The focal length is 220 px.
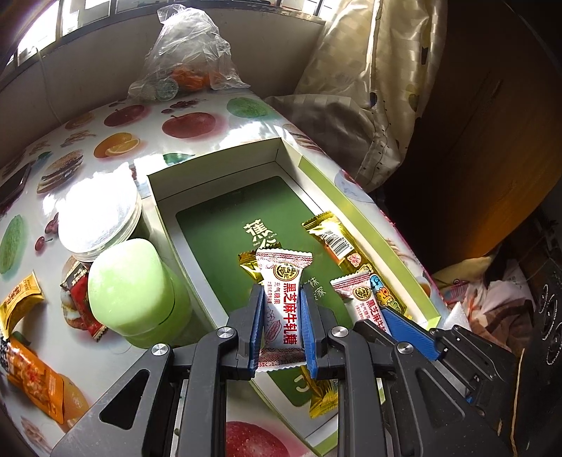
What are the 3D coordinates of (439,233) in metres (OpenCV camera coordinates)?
(0.644, -0.012, 0.695)

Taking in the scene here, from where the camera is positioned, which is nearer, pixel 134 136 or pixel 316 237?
pixel 316 237

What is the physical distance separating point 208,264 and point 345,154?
488 millimetres

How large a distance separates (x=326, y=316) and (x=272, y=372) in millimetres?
74

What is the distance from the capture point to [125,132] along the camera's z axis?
24.2cm

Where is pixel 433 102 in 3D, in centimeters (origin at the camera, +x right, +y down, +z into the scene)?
(49.2, -42.6, 45.6)

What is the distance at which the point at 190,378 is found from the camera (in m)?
0.053

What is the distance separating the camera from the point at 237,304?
0.497ft

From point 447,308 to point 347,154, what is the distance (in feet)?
1.480

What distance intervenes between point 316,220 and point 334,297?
69mm

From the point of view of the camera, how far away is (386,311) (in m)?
0.135

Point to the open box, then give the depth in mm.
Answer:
(350,214), 189 mm

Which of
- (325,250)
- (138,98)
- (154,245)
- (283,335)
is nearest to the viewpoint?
(283,335)

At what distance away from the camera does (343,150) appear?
52.0 cm

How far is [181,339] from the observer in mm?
130

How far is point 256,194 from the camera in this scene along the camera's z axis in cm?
21.2

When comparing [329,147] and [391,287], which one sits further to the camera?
[329,147]

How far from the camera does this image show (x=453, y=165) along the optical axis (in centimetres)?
56.1

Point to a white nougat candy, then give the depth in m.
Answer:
(285, 299), 0.112 m
